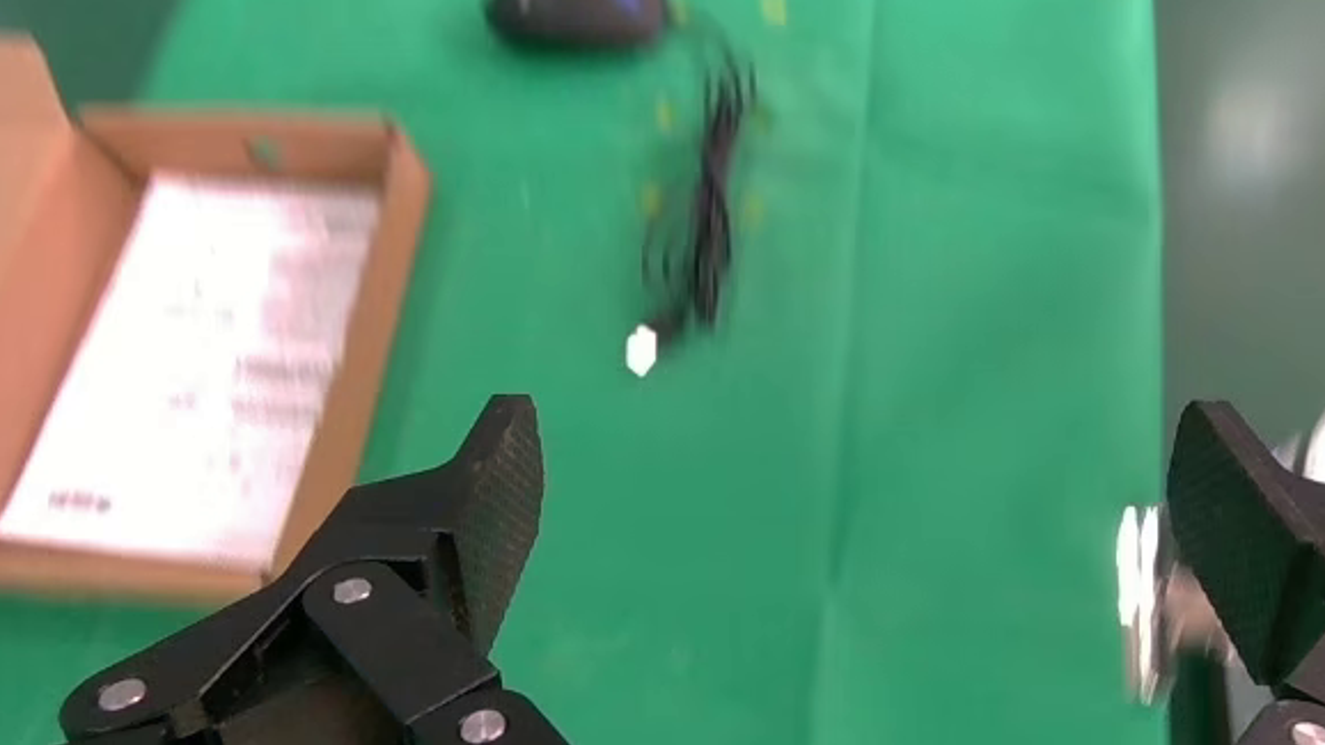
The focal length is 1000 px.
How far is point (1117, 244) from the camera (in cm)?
52.2
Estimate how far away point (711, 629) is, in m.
0.442
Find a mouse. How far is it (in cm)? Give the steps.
Pixel: (571, 3)
Edges: (487, 3), (668, 3)
Size in the image = 668 - 487 = 181 px
Physical size: about 10.6 cm
Distance from the camera = focal length * physical size / size in the image = 1000 * 10.6 / 181 = 58.6 cm
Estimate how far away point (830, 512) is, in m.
0.463
